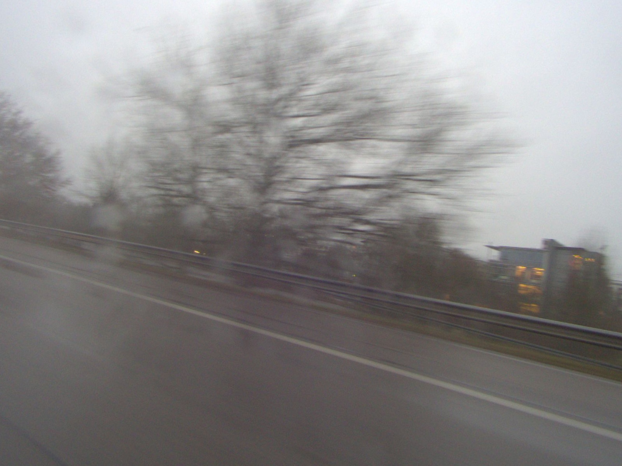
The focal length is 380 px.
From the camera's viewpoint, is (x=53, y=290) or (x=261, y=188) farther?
(x=261, y=188)

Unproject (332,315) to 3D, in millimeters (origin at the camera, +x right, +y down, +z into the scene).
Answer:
(499, 1913, 9163)

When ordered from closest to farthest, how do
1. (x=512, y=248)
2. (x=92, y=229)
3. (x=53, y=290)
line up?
(x=53, y=290) → (x=92, y=229) → (x=512, y=248)

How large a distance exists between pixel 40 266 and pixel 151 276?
2828 millimetres

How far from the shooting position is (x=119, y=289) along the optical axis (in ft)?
27.6

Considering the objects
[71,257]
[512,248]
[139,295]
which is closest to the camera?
[139,295]

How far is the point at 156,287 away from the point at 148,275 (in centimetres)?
240

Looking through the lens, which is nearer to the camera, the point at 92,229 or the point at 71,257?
the point at 71,257

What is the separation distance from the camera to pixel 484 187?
1239 centimetres

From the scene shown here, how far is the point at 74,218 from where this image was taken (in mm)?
25346

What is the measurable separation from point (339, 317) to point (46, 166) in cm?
3741

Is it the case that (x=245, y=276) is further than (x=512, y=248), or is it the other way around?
(x=512, y=248)

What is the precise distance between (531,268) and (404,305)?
79.1 metres

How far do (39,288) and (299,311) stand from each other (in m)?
5.37

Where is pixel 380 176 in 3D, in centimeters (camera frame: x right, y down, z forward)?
(234, -185, 1312)

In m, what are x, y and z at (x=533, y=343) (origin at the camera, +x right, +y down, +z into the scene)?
(14.93, 7.19, 26.02)

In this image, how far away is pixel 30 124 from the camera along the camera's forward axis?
36.4 metres

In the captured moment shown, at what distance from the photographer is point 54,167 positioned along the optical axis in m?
29.5

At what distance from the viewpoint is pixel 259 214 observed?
15.6 m

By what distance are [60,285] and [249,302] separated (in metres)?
4.06

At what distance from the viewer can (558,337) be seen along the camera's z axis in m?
7.72

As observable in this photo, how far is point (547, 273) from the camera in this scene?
7354cm

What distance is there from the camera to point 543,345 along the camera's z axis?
28271mm
